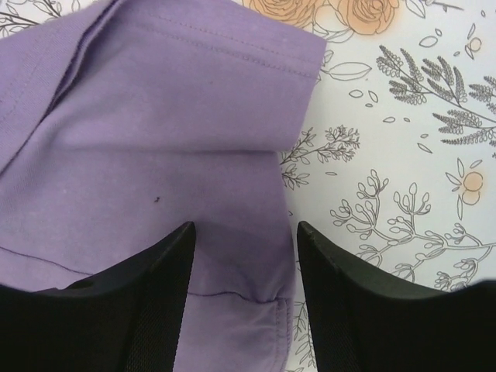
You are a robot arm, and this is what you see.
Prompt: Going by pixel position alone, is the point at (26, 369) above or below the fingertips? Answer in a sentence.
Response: In the picture, the point at (26, 369) is below the fingertips.

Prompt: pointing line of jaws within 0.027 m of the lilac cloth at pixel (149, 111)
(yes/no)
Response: no

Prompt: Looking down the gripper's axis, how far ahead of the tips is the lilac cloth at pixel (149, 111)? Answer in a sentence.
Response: The approach depth from the fingertips to the lilac cloth at pixel (149, 111) is about 3.0 cm.

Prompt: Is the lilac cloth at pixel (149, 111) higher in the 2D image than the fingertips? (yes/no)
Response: Yes.

